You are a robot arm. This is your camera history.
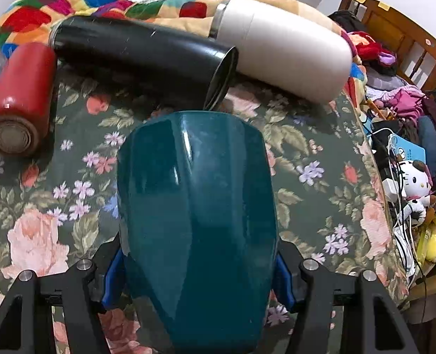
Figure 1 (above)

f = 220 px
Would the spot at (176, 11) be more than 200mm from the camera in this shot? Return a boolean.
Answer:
True
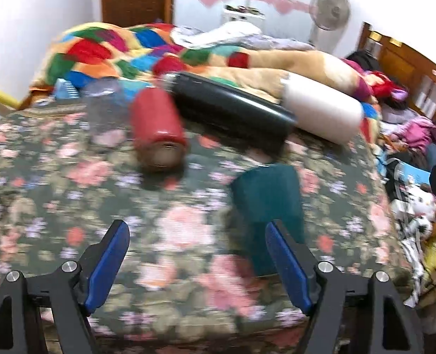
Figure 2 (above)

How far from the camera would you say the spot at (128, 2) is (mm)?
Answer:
1773
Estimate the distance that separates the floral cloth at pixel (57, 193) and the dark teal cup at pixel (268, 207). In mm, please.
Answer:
242
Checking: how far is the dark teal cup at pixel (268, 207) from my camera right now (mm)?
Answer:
175
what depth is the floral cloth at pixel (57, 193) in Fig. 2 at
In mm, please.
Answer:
214
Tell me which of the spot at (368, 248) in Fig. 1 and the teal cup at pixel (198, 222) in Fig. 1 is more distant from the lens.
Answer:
spot at (368, 248) in Fig. 1
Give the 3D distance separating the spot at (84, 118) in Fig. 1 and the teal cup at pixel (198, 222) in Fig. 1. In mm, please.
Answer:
152
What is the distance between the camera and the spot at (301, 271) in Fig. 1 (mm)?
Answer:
75
